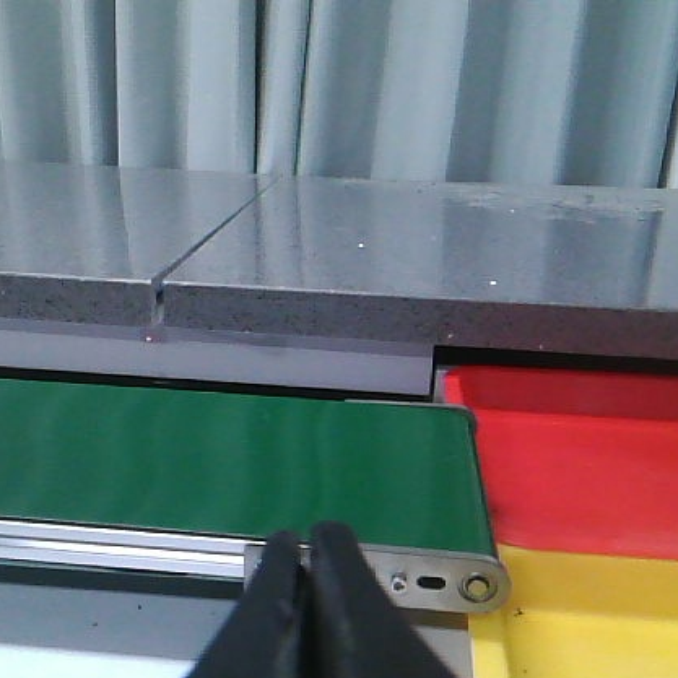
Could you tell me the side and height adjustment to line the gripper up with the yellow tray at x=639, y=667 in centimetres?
15.3 to the right, then 18.9 down
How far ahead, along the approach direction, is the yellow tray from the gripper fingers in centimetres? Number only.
20.6
